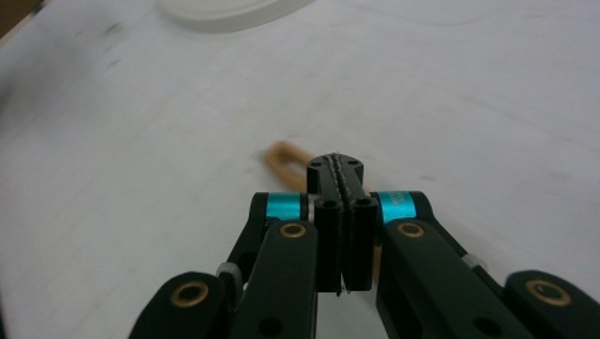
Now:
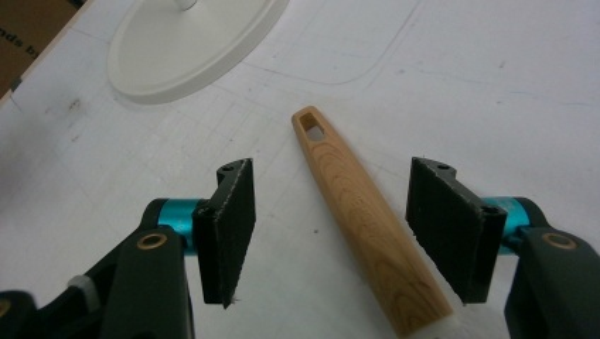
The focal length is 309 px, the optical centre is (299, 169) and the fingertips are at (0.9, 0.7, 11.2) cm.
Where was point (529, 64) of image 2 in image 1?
out of view
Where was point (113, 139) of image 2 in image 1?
[161, 66]
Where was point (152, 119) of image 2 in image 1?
[210, 48]
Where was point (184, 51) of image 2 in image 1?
out of view
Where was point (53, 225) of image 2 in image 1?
[85, 149]
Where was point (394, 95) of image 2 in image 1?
[524, 41]
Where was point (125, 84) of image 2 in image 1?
[180, 7]
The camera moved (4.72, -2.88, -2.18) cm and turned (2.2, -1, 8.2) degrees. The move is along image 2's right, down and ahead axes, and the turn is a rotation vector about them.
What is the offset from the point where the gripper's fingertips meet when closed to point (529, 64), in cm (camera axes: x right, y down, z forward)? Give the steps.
Match in image 1: out of view, so can't triangulate
Estimated depth ≈ 14.0 cm
Right of the camera ≈ 10.6 cm
Down from the camera ≈ -4.8 cm
Offset = (right, down, depth) - fingertips = (10.6, -4.8, 14.0) - (0.9, 0.7, 11.2) = (9.7, -5.5, 2.8) cm
Between the fingers? no
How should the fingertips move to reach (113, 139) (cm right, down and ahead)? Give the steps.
Match in image 1: (161, 66)
Lens distortion: small
Without the rotation = (161, 66) rotated by (-2.2, 1, -8.2) degrees = (157, 100)
Shift in x = 157 - 113 = 44 px
Pixels from centre = 157 - 299 = -142 px
Depth = (focal length × move right - pixels from centre × move ahead) / shift = (309 × 4.72 - (-142) × (-2.18)) / 44 = (1458.48 - 309.56) / 44 = 1148.92 / 44 = 26.1 cm
Right of the camera ≈ -15.9 cm
Down from the camera ≈ -2.6 cm
Offset = (right, down, depth) - fingertips = (-15.9, -2.6, 26.1) - (0.9, 0.7, 11.2) = (-16.8, -3.3, 14.9) cm
Between the fingers? no
